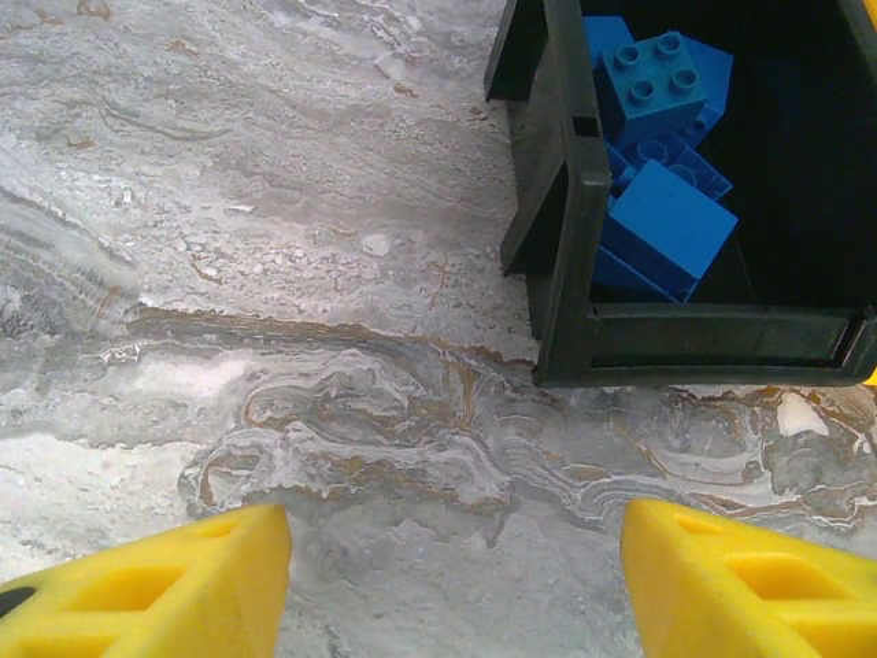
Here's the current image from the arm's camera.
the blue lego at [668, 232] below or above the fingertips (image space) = above
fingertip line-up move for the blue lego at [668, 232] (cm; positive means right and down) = +7.4, -2.2
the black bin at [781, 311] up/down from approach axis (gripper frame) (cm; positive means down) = -0.2
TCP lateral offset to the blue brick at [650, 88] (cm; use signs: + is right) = +7.3
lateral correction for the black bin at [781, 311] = right
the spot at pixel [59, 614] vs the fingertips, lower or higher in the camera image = lower
